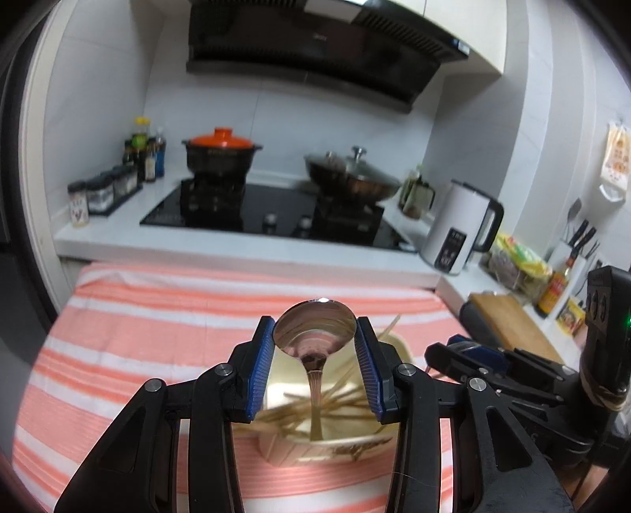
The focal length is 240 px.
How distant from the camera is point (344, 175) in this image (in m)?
0.597

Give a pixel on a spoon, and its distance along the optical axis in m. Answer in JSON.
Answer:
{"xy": [314, 336], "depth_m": 0.108}

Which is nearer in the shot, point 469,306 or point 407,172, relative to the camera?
point 469,306

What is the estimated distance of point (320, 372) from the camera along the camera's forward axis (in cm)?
10.7

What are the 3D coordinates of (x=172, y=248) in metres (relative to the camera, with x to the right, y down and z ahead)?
(-0.283, -0.025, 0.434)

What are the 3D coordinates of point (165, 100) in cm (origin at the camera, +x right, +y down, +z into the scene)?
(-59.1, -64.1, 68.1)

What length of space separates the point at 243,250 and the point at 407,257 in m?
0.430

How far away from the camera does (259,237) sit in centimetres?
54.5

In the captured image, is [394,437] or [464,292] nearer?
[394,437]

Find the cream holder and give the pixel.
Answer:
(399, 343)

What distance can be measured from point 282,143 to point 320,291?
0.677 metres

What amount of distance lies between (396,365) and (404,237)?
28.97 inches

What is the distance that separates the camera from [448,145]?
2.748 feet

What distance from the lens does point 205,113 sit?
2.498ft

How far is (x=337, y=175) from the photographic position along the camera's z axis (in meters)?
0.613

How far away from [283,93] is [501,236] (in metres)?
0.969

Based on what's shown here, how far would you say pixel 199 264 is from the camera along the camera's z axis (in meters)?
0.448

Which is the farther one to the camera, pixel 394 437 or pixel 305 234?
pixel 305 234

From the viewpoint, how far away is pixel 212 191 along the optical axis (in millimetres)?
639
